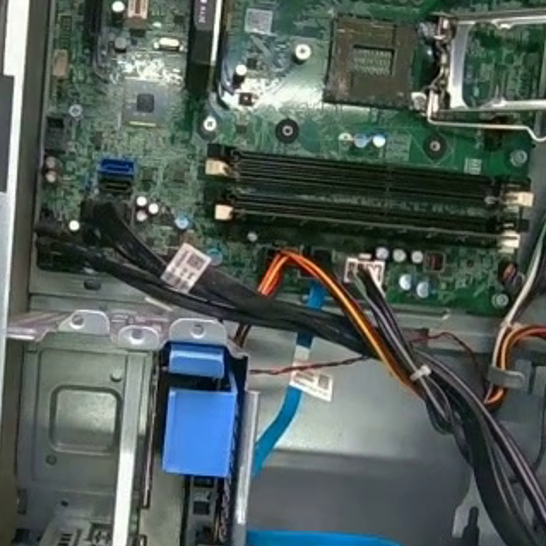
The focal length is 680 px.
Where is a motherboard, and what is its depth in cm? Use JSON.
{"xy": [242, 74], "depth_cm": 32.8}
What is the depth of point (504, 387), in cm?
32.6
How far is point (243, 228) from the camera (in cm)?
33.9
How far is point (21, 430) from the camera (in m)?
0.363
